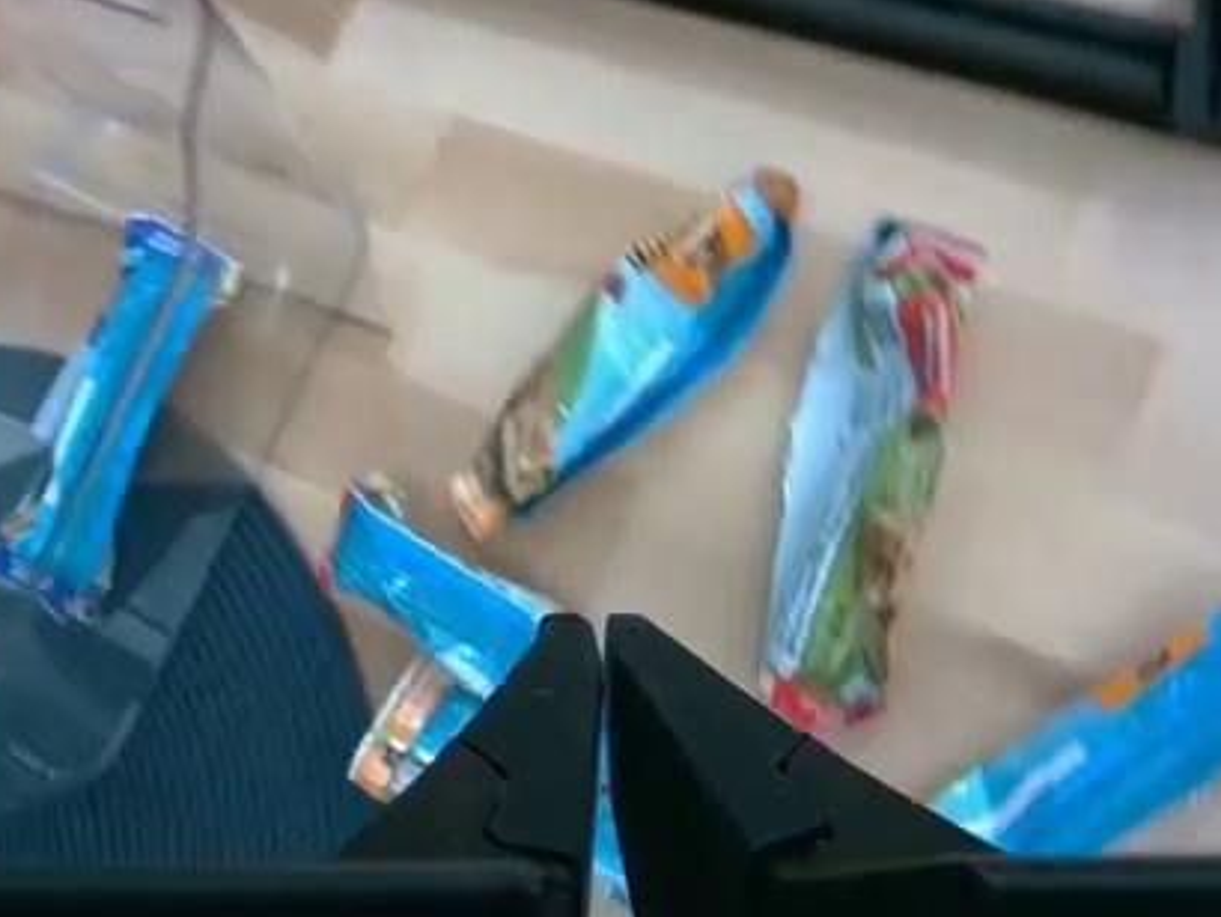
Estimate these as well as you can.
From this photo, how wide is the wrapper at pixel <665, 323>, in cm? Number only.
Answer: 4.0
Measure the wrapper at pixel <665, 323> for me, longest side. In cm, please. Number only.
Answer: 12.8
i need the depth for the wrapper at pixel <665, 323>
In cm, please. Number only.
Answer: 27.3
